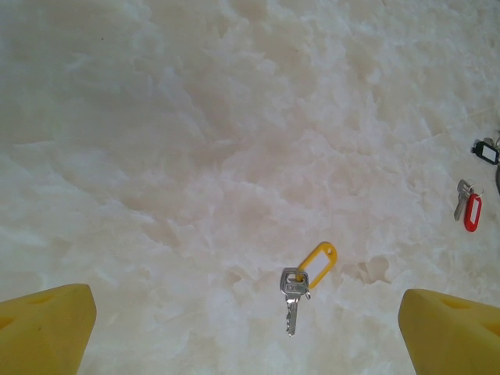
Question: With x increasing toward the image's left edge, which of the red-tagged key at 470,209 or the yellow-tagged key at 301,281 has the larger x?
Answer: the yellow-tagged key

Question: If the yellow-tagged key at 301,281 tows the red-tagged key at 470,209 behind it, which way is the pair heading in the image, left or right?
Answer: left

